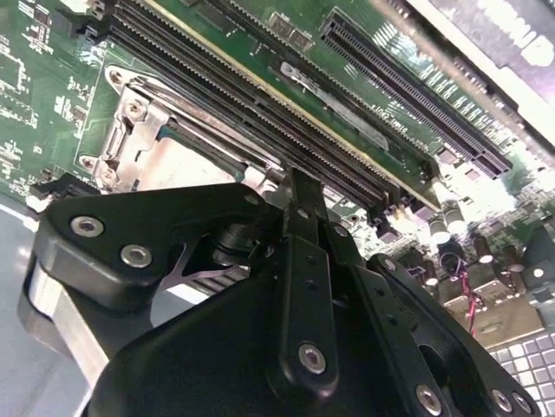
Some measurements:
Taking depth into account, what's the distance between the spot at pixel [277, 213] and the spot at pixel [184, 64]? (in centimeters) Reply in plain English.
Close to 7.0 centimeters.

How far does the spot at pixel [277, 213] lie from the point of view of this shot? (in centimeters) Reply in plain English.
I'd estimate 12.8 centimeters.

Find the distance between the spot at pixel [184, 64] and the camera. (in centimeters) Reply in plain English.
The depth is 13.7 centimeters.

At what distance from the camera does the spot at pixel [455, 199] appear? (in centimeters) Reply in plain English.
Roughly 15.8 centimeters.

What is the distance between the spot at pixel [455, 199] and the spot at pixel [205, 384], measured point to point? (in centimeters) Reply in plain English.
Straight line: 14.2 centimeters.

